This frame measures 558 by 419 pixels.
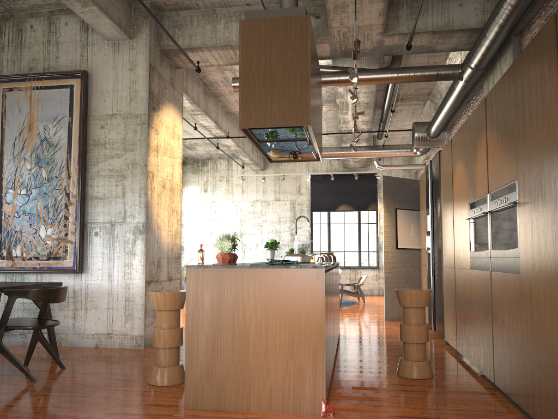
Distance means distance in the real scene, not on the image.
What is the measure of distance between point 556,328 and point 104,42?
7.18 m

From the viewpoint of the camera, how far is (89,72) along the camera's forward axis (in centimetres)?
753

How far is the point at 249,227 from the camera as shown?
18404 millimetres

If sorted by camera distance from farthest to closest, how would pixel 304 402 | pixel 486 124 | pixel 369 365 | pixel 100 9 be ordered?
1. pixel 100 9
2. pixel 369 365
3. pixel 486 124
4. pixel 304 402

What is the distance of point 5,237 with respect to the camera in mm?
7487

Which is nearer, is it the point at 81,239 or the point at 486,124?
the point at 486,124

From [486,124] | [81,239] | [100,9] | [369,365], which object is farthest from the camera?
[81,239]

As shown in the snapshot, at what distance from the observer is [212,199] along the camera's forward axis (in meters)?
18.7

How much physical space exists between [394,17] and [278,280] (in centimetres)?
498

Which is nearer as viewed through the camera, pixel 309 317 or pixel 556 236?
pixel 556 236

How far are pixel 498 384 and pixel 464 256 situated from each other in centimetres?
180

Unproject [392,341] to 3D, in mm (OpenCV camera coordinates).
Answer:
(1806, 1853, 7678)

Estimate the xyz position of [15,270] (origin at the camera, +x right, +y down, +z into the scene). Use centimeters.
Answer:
(-401, 70, 735)

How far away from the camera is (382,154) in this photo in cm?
1364

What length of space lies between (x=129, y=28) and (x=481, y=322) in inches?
253

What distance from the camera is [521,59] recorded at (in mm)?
3949

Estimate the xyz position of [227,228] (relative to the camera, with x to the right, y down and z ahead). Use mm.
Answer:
(-1976, 144, 18535)

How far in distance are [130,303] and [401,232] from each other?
6.14m

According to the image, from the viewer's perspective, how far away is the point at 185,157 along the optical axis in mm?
18875

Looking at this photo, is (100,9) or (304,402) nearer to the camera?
(304,402)

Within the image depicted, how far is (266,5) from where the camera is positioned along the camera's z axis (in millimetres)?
7532

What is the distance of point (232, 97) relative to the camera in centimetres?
1187

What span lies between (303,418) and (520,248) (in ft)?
7.52
